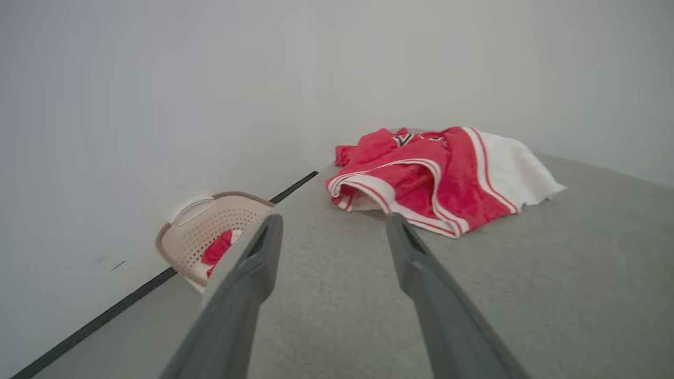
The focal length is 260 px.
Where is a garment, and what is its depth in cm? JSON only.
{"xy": [455, 177], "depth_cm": 30.9}
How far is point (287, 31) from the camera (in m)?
0.734
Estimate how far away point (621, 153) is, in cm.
49.6
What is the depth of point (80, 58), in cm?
42.6
